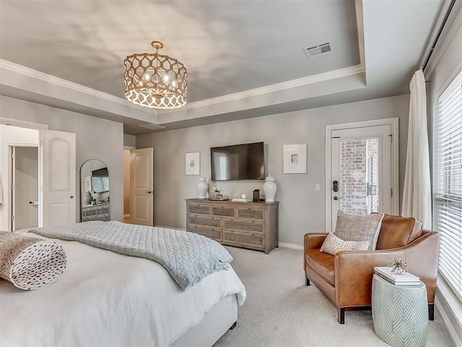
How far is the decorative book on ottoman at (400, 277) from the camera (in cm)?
182.6
